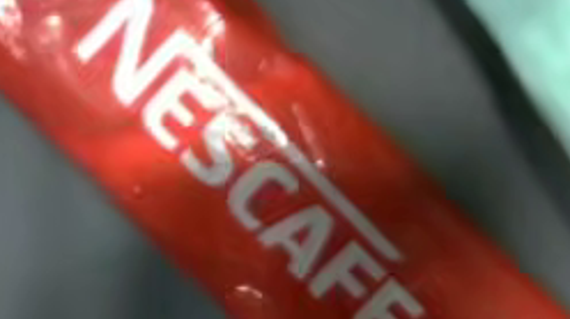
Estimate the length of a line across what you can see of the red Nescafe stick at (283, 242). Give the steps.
Actual span ≈ 3.0 cm
Edge pixels: (224, 306), (384, 135)
Span in the image = √((384 − 224)² + (306 − 135)²) = 234 px
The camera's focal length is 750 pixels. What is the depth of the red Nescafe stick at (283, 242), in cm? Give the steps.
Distance = focal length × actual span / span in the image = 750 × 3.0 / 234 = 9.6 cm
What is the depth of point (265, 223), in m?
0.093
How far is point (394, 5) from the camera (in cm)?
9.0
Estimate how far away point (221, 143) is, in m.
0.091
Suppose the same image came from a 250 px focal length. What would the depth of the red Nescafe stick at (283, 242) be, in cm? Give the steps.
Distance = focal length × actual span / span in the image = 250 × 3.0 / 234 = 3.2 cm
